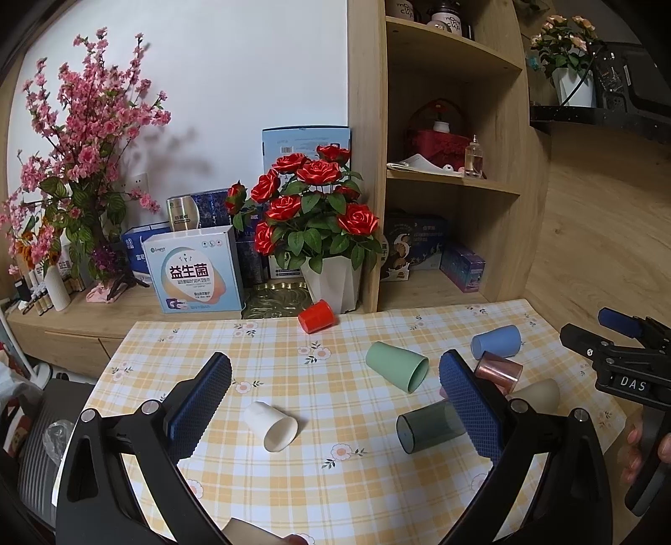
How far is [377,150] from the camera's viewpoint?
0.48 m

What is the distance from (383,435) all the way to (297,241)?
367 mm

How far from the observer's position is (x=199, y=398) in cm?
7.8

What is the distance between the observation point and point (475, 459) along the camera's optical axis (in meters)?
0.28

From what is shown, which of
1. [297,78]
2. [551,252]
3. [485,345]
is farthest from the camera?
[297,78]

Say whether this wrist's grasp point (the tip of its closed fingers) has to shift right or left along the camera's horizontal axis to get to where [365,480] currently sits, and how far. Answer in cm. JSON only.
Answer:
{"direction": "right", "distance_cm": 4.3}

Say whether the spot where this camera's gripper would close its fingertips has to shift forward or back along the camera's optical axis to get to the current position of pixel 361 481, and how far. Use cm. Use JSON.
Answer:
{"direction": "forward", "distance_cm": 14.5}

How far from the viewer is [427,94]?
0.68m

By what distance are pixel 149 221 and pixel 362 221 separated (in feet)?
2.79

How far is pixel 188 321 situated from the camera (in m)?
0.64

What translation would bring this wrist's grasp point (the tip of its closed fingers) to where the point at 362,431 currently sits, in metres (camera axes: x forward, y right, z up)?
(0.223, 0.046, -0.206)

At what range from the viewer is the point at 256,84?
654 millimetres

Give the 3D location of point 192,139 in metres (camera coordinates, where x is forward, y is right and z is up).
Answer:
(0.706, -0.494, 0.485)

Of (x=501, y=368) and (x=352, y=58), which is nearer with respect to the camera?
(x=501, y=368)

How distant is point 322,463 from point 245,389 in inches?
7.90

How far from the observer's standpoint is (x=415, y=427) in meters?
0.30

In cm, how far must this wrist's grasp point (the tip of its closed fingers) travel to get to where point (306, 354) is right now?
40.8

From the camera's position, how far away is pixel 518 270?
64.5 centimetres

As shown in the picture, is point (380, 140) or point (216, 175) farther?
point (216, 175)

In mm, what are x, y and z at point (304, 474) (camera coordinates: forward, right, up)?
(285, -41, -275)

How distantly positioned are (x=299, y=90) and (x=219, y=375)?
891 mm

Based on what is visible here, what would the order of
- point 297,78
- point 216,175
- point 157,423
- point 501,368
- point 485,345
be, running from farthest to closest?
point 216,175
point 297,78
point 485,345
point 501,368
point 157,423

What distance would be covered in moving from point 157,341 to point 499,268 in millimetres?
966

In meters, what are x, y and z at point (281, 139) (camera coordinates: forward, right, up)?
(0.684, -0.158, 0.417)

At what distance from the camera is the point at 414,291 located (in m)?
0.79

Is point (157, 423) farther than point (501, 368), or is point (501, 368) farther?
point (501, 368)

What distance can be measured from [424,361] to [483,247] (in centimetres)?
51.4
